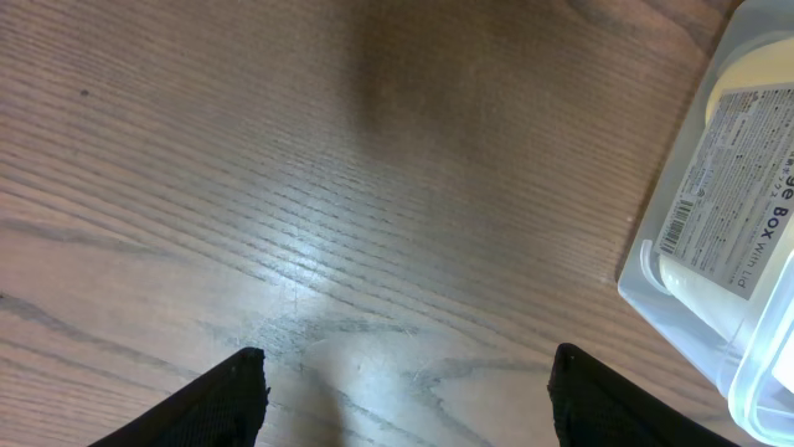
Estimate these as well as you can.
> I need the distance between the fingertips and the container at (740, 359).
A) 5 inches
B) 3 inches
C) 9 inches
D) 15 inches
A)
